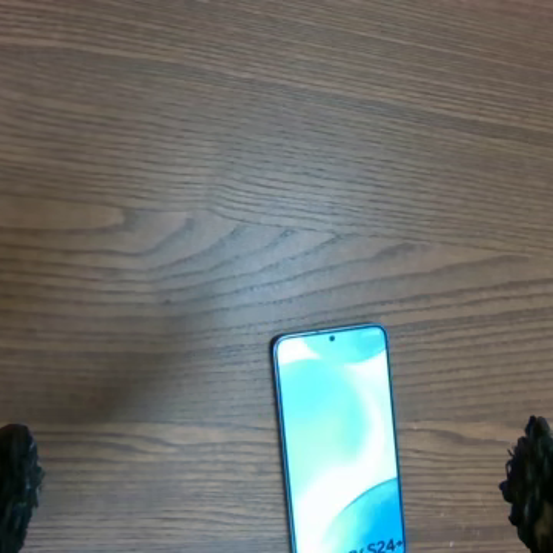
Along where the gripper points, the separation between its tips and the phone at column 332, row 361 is 184 mm.
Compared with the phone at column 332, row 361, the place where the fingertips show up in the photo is lower.
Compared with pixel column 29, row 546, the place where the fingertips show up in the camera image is higher.
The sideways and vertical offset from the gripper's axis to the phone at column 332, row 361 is 31 mm right and 111 mm down.
